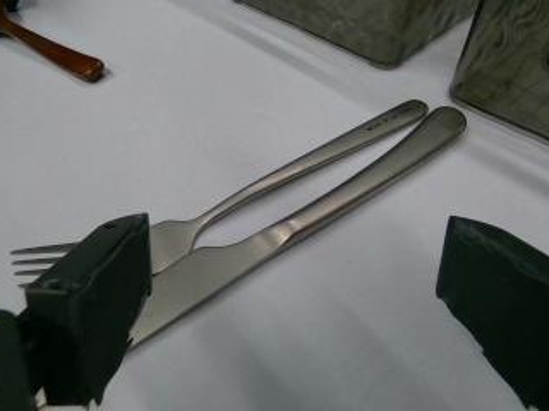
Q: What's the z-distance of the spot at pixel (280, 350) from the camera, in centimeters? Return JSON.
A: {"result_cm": 12.3}
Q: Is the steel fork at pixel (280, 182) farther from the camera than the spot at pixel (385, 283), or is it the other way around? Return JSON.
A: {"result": "steel fork at pixel (280, 182)"}
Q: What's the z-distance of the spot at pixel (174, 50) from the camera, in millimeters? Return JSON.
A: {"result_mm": 244}
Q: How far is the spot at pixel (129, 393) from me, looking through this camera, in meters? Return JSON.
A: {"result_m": 0.117}
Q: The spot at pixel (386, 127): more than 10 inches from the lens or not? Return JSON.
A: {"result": false}
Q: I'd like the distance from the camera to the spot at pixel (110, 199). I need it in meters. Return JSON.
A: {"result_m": 0.168}
